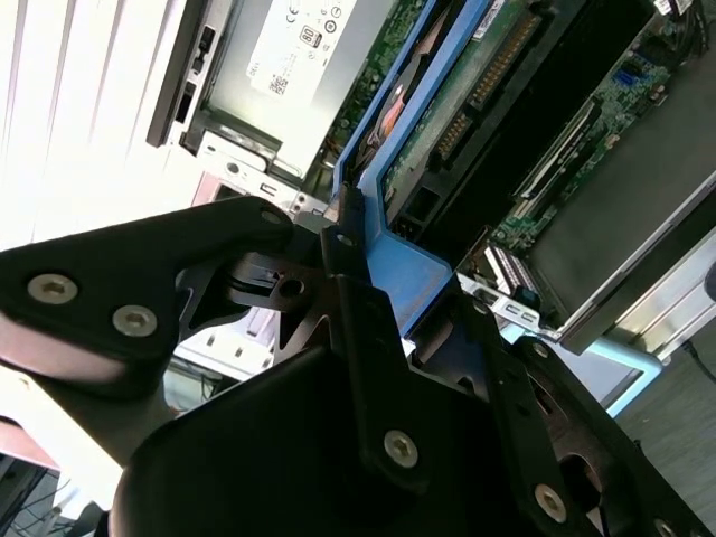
For this image, determine the depth of the point at <393, 160>. [cm] Round it. 15 cm
For this image, determine the depth of the point at <50, 53>. [cm] Round it. 41 cm
For this image, determine the depth of the point at <369, 44>. [cm] Round it. 26 cm
For this image, determine the depth of the point at <493, 274>. [cm] Round it. 39 cm
For this image, determine the depth of the point at <257, 37>. [cm] Round it. 26 cm
For this image, determine the depth of the point at <83, 457>. [cm] Round it. 6 cm
